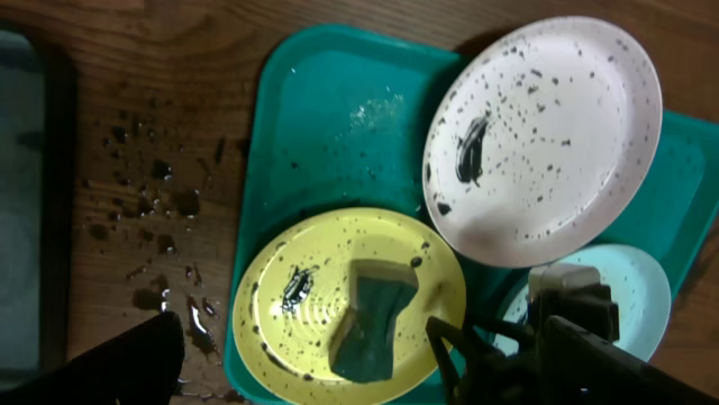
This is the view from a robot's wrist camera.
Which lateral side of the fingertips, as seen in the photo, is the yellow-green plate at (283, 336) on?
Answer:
left
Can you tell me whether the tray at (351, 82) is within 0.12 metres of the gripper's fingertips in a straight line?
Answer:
no
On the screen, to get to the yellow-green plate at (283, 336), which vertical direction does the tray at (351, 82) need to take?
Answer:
down
